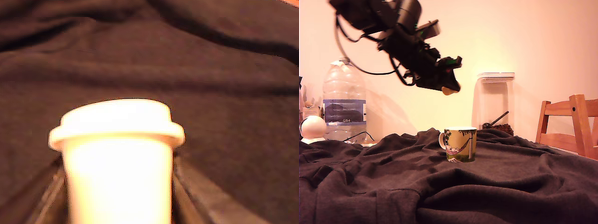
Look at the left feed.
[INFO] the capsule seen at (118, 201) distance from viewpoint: 10.6cm
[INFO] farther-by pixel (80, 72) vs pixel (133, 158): 26.8cm
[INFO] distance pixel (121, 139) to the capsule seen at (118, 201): 1.4cm
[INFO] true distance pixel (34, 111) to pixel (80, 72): 5.1cm
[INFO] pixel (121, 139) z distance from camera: 10.7cm
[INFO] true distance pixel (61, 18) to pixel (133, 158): 32.5cm
